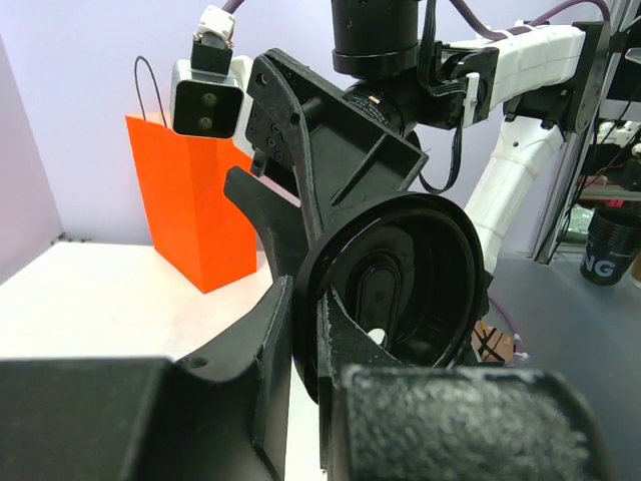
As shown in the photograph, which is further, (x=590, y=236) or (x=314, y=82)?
(x=590, y=236)

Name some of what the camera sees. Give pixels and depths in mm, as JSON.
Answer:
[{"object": "loose black lid", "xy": [401, 286], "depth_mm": 166}]

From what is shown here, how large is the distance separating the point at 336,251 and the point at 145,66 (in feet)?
2.429

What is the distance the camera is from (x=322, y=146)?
0.196 meters

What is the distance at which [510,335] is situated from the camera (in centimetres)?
60.9

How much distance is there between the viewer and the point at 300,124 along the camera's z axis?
0.621ft

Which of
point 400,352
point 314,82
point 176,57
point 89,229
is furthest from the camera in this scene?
point 89,229

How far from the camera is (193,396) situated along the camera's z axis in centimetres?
3.6

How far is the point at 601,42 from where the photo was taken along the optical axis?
407 mm

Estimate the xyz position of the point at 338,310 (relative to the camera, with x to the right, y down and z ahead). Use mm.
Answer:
(5, 18, 109)

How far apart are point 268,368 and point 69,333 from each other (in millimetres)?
642

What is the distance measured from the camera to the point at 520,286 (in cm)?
72.6

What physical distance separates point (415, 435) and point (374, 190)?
0.540 ft

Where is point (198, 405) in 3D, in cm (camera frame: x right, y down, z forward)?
(-1.1, 1.5, 3.6)

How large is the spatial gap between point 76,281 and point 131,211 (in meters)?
0.208

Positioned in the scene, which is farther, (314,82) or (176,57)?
(176,57)

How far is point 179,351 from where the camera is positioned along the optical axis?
560 mm

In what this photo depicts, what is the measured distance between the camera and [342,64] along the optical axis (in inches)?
10.12
